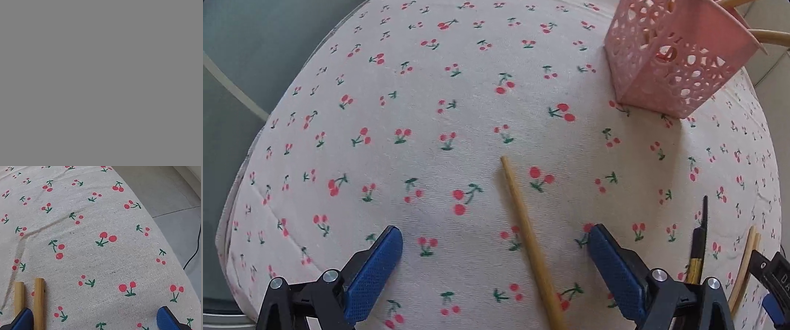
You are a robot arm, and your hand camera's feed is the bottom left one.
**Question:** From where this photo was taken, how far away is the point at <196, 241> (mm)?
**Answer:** 444 mm

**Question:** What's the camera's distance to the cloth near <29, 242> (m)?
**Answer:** 0.126 m

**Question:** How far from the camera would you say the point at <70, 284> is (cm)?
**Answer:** 11.3 cm

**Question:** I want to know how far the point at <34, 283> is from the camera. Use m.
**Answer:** 0.109 m

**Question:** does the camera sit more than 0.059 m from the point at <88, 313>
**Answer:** yes

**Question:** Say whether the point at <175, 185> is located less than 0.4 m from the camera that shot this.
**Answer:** no

